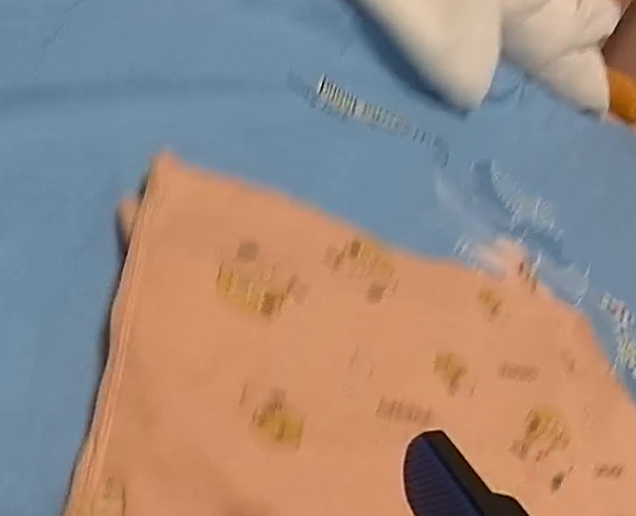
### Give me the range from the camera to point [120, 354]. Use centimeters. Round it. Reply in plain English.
The distance from the camera to point [120, 354] is 20 cm.

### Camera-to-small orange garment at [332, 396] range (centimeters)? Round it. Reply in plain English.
The camera is separated from the small orange garment at [332, 396] by 25 cm.

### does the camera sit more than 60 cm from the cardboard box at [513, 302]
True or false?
I'd need a view that shows the cardboard box, and this one doesn't.

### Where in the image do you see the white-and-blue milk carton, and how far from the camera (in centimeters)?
I can't find the white-and-blue milk carton in this picture.

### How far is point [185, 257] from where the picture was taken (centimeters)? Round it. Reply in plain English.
In this image, the depth of point [185, 257] is roughly 25 cm.

